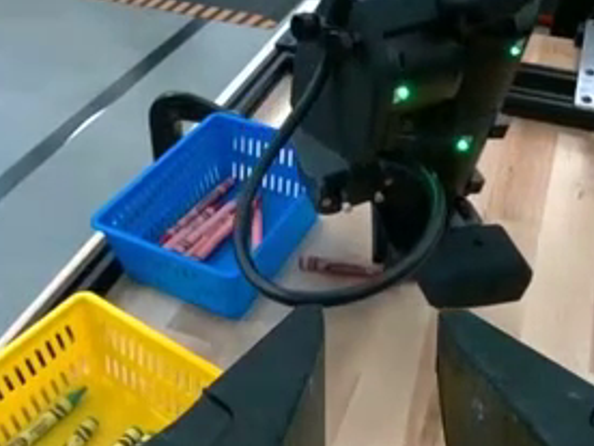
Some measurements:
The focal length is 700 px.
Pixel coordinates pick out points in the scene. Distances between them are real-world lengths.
[INFO] Euclidean distance the point at (382, 313) to the point at (399, 330): 1.7 cm.
[INFO] 3D dist the point at (171, 302) to the point at (22, 100): 206.5 cm.
[INFO] the point at (95, 95) observed depth: 231.8 cm.
[INFO] range to the point at (171, 302): 47.4 cm.
[INFO] est. distance the point at (136, 117) to the point at (287, 179): 177.5 cm.
[INFO] closer one (the point at (136, 117), the point at (287, 179)): The point at (287, 179).
[INFO] the point at (382, 313) depth value: 46.3 cm.
